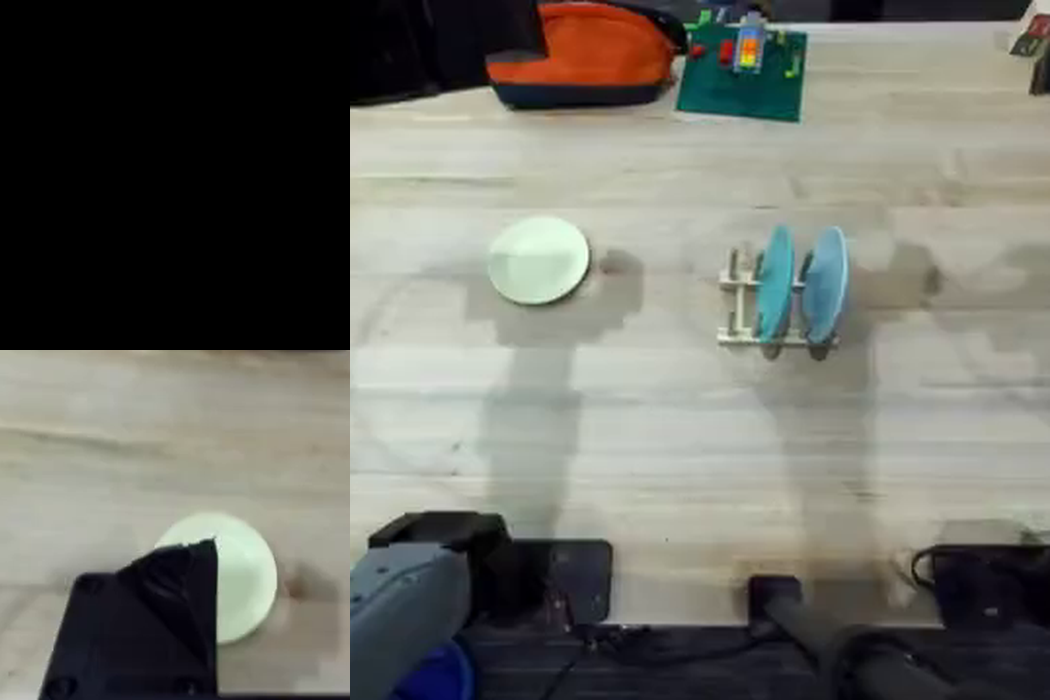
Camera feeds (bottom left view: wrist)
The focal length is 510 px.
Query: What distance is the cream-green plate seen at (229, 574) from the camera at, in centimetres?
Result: 46 centimetres
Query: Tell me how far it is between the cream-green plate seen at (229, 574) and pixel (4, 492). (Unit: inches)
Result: 8 inches
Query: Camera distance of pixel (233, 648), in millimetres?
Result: 450 millimetres
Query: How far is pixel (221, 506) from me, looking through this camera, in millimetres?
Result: 472 millimetres
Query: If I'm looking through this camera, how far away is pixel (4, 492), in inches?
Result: 18 inches
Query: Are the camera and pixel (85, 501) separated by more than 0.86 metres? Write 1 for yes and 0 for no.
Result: 0
